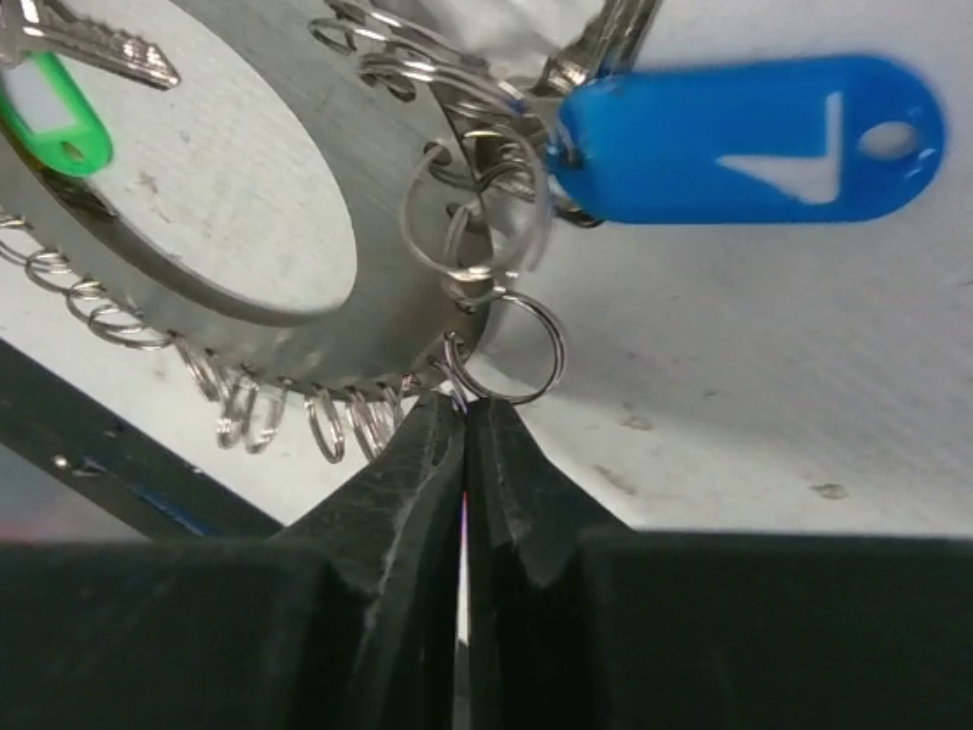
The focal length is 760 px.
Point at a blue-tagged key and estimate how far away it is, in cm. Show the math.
Pixel: (749, 139)
Edge pixels: (548, 158), (946, 131)
Apparent span = sqrt((946 - 548)**2 + (158 - 131)**2) = 399 px
Physical span ~ 4.9 cm
Depth = focal length * physical span / apparent span = 760 * 4.9 / 399 = 9.3 cm
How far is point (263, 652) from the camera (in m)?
0.036
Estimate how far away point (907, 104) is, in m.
0.085
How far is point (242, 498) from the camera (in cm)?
29.2
